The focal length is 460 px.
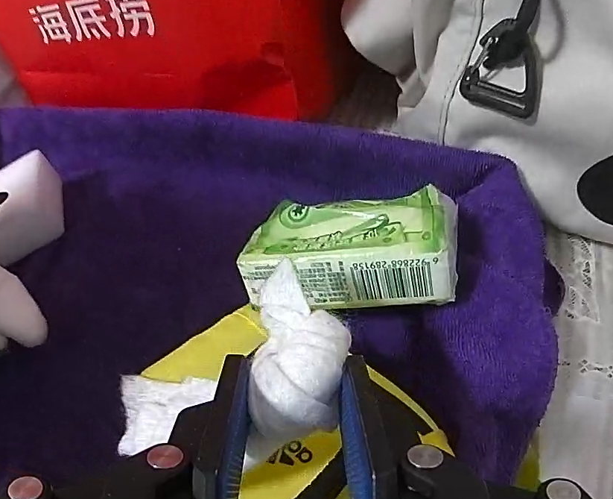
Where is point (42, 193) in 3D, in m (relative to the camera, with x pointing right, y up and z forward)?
(-0.136, 0.029, 0.209)

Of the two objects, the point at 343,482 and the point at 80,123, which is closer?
the point at 343,482

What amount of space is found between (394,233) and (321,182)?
7.8 centimetres

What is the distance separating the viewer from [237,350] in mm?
158

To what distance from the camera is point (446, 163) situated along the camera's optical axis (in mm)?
189

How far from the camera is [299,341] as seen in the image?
12.0 centimetres

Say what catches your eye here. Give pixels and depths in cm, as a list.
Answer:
- yellow pouch (306,498): 12.4 cm
- knotted white cloth (299,379): 11.2 cm
- green tissue pack (358,253): 14.7 cm

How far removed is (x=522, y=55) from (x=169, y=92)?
177mm

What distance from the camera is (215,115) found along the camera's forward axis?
8.69 inches

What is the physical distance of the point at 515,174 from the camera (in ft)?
0.578

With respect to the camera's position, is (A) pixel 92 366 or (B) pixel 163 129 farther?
(B) pixel 163 129

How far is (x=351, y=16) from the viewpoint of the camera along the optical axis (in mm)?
202

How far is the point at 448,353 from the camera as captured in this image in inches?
5.76

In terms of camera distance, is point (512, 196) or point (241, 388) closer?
point (241, 388)

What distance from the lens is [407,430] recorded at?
9.0 centimetres

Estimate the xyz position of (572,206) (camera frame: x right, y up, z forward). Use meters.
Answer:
(0.121, 0.019, 0.183)

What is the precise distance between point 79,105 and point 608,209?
31.0 centimetres

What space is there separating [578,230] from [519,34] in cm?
9.8
